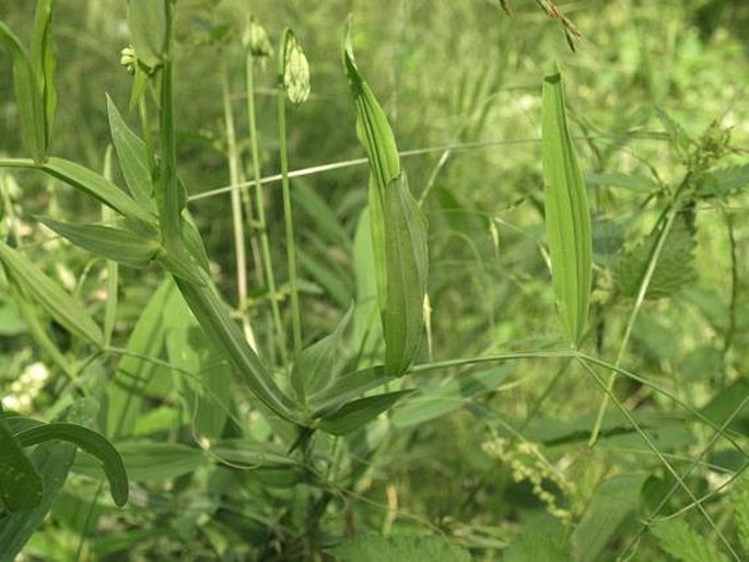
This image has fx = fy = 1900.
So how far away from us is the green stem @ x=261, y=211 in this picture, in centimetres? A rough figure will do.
53 cm
